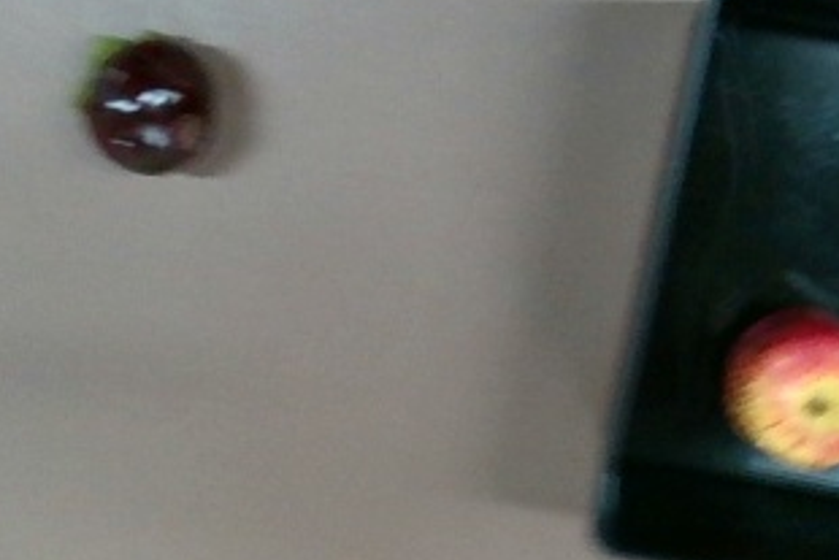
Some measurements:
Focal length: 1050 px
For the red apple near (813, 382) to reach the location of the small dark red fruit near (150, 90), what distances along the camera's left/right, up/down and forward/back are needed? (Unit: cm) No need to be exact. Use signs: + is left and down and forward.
(29, -13, 0)
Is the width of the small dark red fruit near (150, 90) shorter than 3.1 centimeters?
No.
